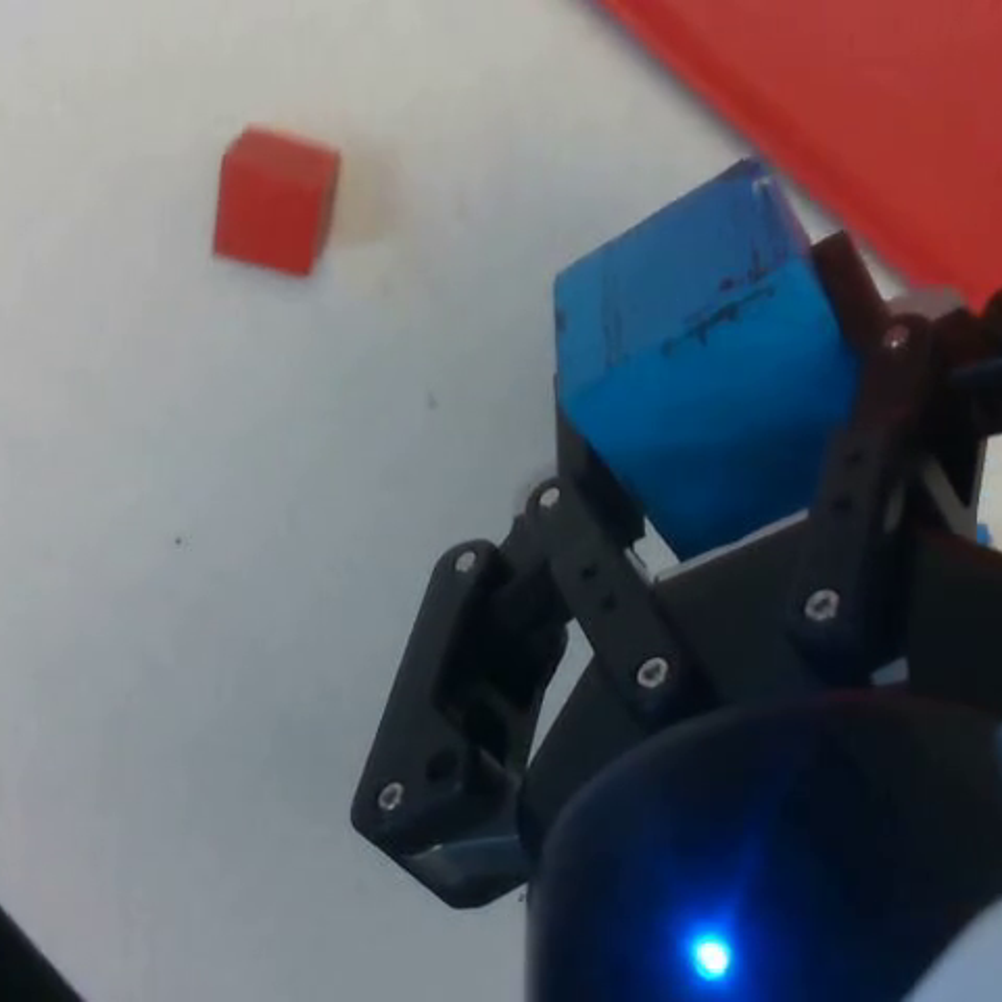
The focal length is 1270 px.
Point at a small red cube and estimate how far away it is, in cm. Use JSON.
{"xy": [280, 178], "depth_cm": 35.7}
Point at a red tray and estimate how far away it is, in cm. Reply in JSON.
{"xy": [994, 140], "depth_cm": 36.8}
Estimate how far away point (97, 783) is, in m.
0.54
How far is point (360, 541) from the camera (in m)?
0.46
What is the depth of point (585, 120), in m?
0.37
